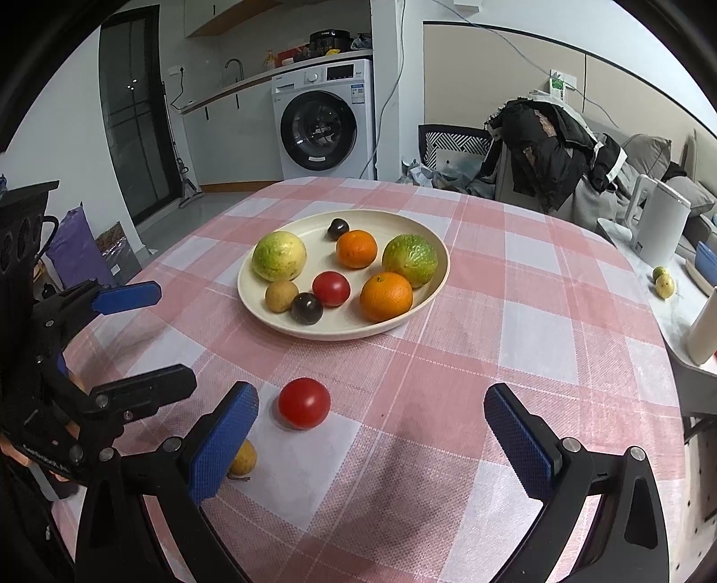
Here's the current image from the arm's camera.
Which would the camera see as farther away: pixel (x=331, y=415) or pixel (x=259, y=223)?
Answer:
Pixel (x=259, y=223).
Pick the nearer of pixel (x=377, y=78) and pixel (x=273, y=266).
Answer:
Should be pixel (x=273, y=266).
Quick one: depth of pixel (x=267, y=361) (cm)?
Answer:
19.8 cm or so.
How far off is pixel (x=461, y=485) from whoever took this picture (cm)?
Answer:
12.7 cm or so.
